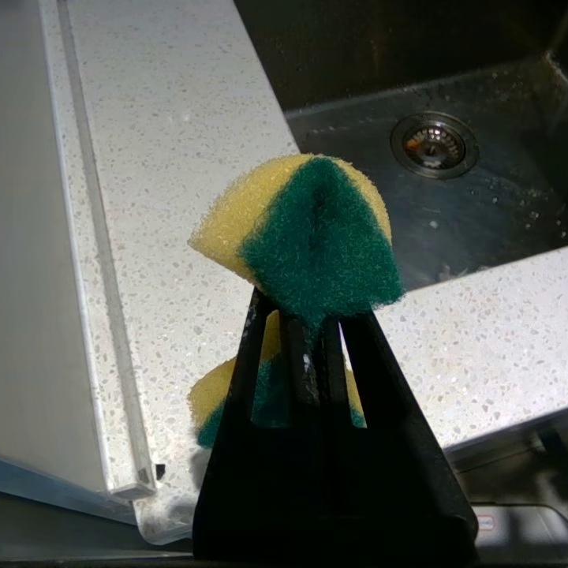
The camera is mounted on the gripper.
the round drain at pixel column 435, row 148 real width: 4.6 inches.
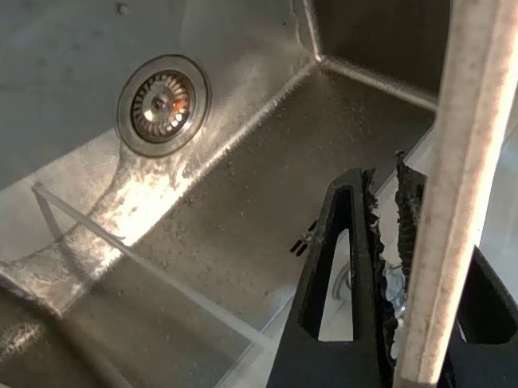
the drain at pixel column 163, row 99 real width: 4.5 inches.
